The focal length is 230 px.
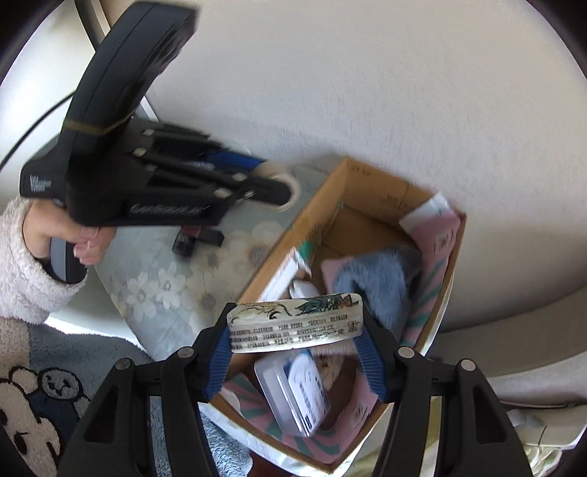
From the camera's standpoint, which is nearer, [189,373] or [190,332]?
[189,373]

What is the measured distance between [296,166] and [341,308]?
1.005ft

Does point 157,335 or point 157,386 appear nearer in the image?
point 157,386

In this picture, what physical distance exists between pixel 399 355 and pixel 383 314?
152 millimetres

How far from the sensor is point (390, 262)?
0.22m

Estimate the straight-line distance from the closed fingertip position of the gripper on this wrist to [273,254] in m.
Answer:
0.10

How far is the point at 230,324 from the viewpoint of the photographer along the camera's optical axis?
0.309 ft

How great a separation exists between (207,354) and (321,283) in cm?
22.9

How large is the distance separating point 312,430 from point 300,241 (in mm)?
207

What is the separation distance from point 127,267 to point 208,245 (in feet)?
0.60

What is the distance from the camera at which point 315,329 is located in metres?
0.09

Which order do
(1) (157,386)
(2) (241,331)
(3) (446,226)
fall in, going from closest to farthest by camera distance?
(1) (157,386), (2) (241,331), (3) (446,226)

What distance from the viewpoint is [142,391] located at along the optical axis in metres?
0.06

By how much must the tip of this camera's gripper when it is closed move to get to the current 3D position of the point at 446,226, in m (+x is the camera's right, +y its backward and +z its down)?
(0.183, -0.098, -0.062)

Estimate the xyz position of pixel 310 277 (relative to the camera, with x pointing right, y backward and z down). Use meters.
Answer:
(0.022, -0.295, 0.039)

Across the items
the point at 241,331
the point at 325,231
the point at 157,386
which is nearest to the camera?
the point at 157,386

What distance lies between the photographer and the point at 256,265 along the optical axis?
333 mm

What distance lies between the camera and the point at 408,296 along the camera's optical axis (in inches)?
8.73

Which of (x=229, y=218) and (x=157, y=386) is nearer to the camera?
(x=157, y=386)

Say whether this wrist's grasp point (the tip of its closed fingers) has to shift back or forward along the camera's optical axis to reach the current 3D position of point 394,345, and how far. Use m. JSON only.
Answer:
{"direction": "back", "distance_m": 0.052}

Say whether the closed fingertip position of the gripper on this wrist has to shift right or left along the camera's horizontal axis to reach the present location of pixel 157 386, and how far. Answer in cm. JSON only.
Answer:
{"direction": "left", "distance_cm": 5.0}

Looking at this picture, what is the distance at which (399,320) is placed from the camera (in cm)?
21.1

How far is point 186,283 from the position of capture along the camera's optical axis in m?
0.33

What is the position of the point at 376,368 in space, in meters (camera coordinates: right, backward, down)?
(0.031, -0.071, 0.045)

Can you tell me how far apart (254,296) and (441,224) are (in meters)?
0.23

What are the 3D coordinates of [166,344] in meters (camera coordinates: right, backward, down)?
(-0.195, -0.283, 0.148)

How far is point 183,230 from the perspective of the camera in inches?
13.82
